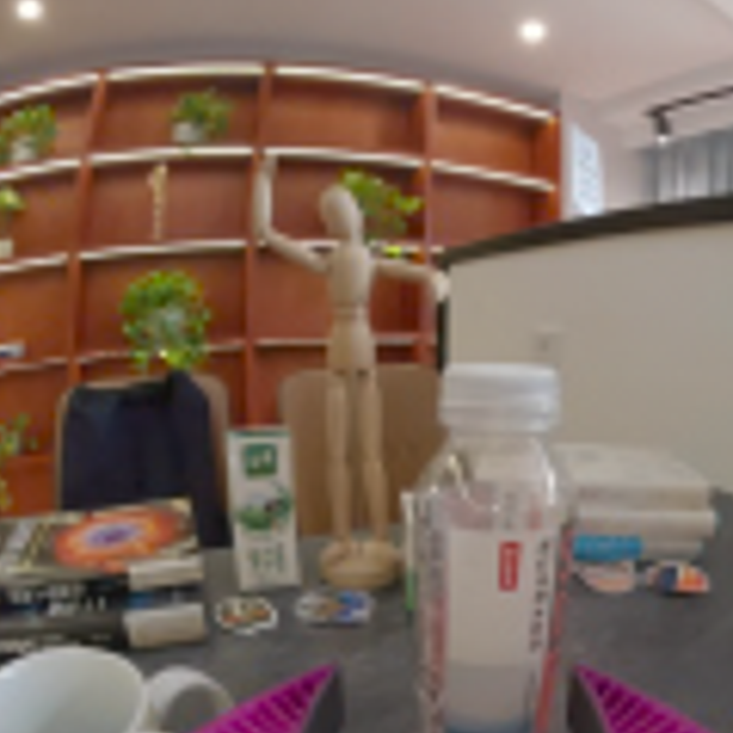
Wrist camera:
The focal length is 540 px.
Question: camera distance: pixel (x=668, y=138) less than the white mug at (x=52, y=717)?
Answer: No

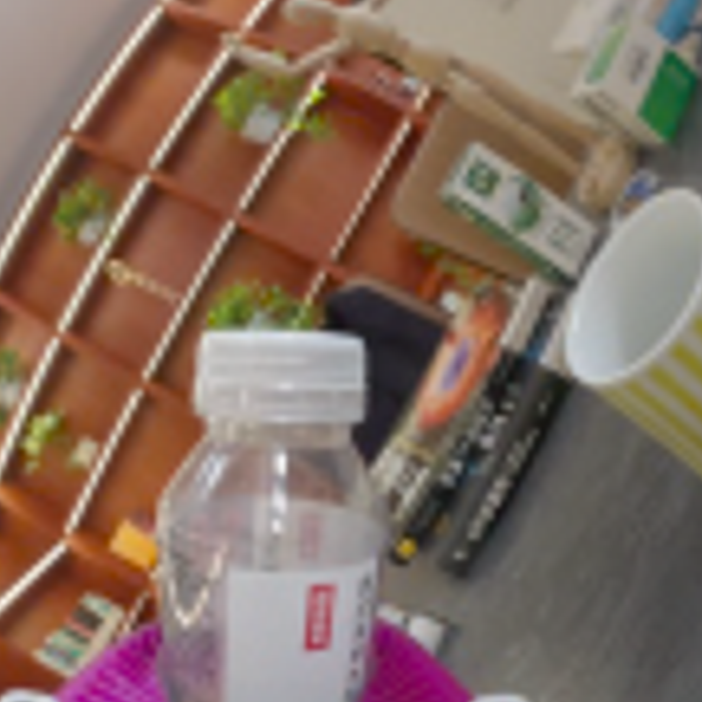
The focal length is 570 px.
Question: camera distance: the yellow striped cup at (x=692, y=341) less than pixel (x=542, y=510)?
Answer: Yes

